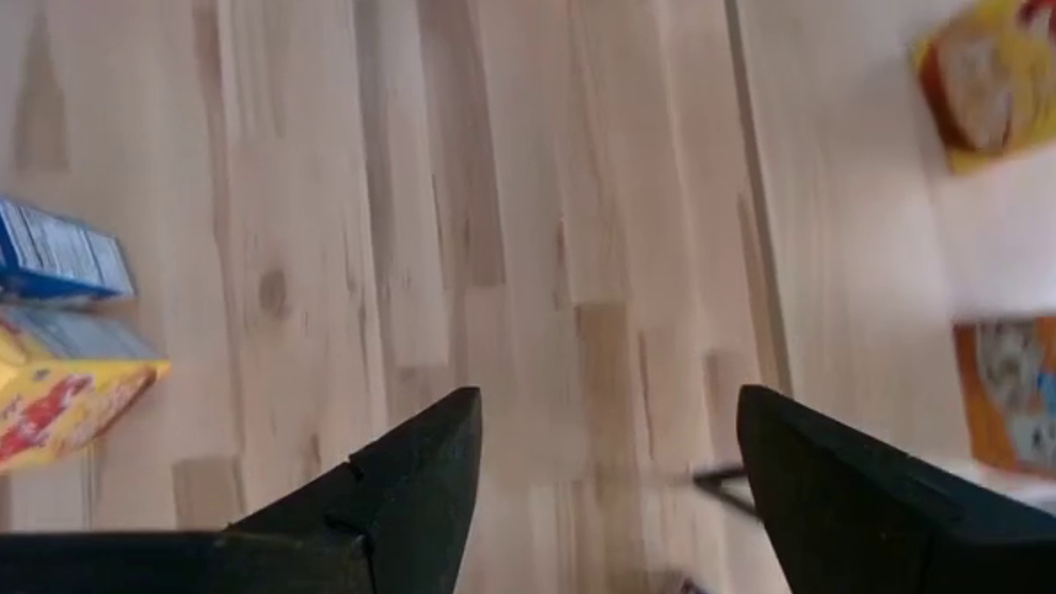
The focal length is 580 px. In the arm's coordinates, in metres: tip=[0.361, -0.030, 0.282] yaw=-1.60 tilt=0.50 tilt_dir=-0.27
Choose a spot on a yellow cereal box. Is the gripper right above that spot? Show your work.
Yellow cereal box: at (72, 369)
Where the gripper would land: (521, 389)
Offset right in the picture: about -0.223 m
Offset up in the picture: about 0.009 m
Picture right, in the arm's axes = (cos(yaw), sin(yaw)) = (cos(-1.60), sin(-1.60)) = (-0.029, -1.000)
Picture up, in the arm's axes = (-sin(yaw), cos(yaw)) = (1.000, -0.029)
Move = offset right * picture right + offset up * picture up = -0.223 * (-0.029, -1.000) + 0.009 * (1.000, -0.029) = (0.015, 0.223) m
New position = tip + move = (0.361, -0.030) + (0.015, 0.223) = (0.376, 0.193) m
Length of the move = sqrt(0.015^2 + 0.223^2) = 0.224 m
Lined up (within 0.02 m)? 0.224 >= 0.02, so no
